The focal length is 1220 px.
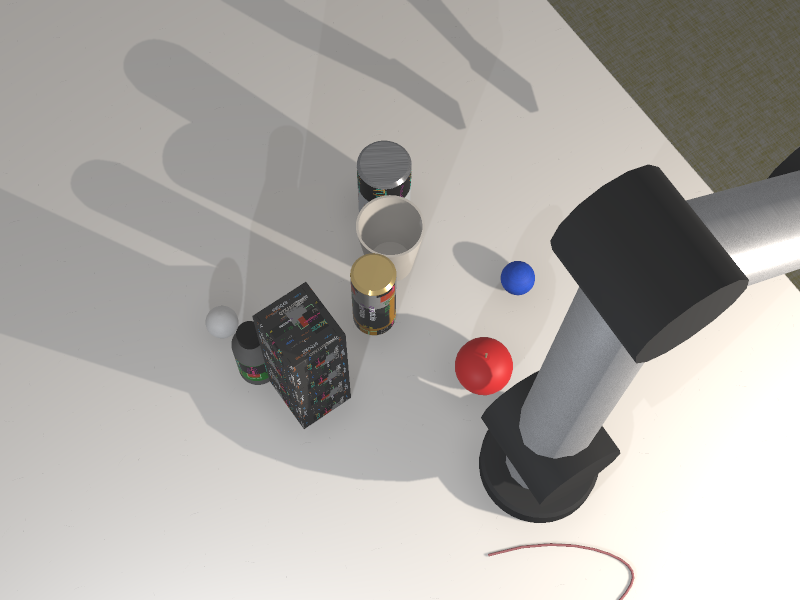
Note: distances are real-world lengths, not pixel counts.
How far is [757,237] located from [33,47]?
109.0 cm

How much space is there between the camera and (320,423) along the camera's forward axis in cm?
146.3

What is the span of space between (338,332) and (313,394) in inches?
4.88

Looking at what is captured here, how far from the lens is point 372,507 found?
142.5 cm

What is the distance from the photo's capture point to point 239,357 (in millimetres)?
1409

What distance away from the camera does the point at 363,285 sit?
1.387 m

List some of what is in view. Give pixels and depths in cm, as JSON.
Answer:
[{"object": "ball", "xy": [221, 322], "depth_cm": 147.1}]

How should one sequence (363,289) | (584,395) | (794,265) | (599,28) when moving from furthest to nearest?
(599,28)
(363,289)
(584,395)
(794,265)

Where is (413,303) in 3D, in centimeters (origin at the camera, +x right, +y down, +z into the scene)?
(1.7, 0.4, 152.4)

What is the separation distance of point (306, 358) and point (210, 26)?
0.623m

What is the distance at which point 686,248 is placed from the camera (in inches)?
35.44

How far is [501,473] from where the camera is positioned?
1406 millimetres

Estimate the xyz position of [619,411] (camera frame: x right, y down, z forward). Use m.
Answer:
(0.264, 0.134, 1.473)

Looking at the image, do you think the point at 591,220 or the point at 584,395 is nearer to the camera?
the point at 591,220

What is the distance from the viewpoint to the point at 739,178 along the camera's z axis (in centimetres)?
241.0

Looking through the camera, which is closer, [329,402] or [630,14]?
[329,402]

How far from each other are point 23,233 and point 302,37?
18.01 inches

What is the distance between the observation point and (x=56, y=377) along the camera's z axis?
148.2 centimetres
